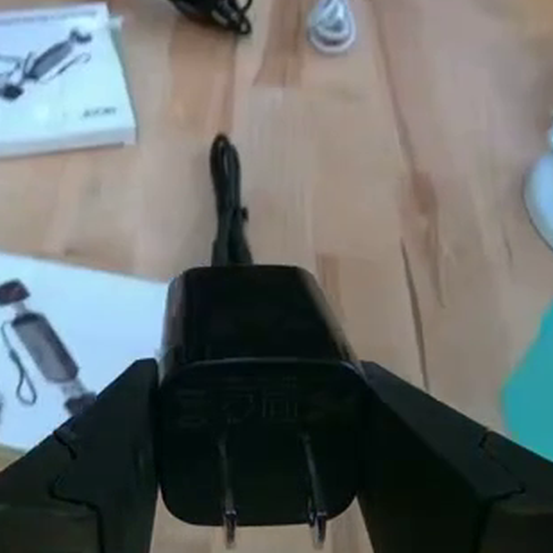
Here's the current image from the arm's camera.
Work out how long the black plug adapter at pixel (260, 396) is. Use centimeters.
About 4.6 centimeters
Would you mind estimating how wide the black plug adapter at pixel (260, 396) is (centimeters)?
About 3.1 centimeters
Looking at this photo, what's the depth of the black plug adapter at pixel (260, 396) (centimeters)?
About 8.5 centimeters
